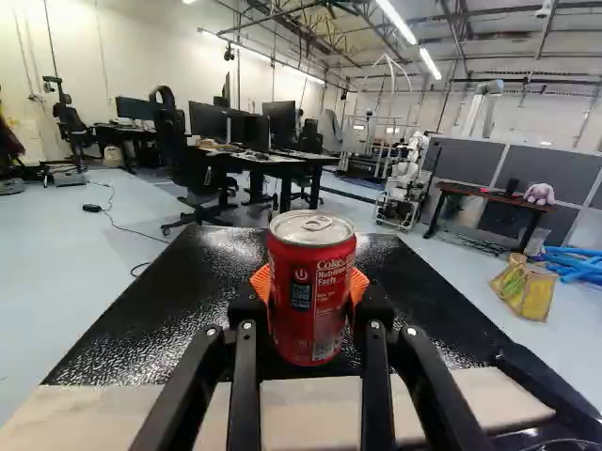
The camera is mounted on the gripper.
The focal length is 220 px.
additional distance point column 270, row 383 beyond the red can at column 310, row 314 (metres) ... 0.05
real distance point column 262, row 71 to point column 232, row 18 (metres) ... 1.24
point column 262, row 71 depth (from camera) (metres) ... 6.02
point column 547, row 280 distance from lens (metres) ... 1.51
